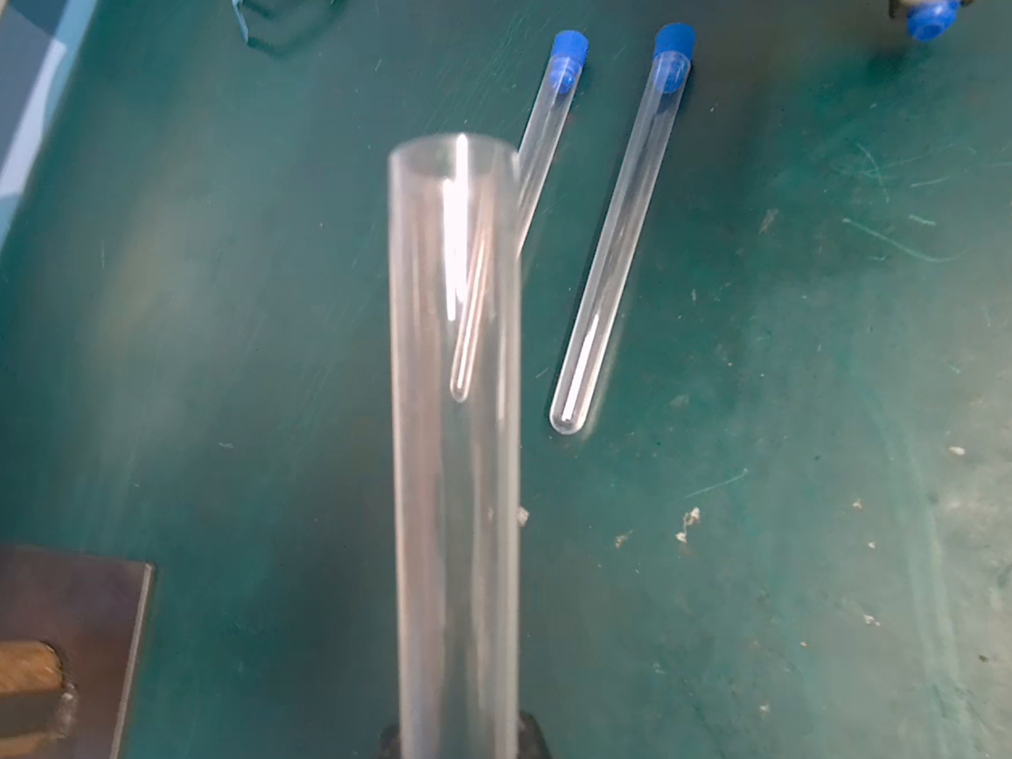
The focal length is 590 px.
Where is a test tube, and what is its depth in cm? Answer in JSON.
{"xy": [676, 42], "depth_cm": 23.4}
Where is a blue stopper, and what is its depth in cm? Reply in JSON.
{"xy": [571, 45], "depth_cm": 25.2}
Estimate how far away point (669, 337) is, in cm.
21.9
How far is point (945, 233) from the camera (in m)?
0.192
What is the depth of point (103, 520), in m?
0.318
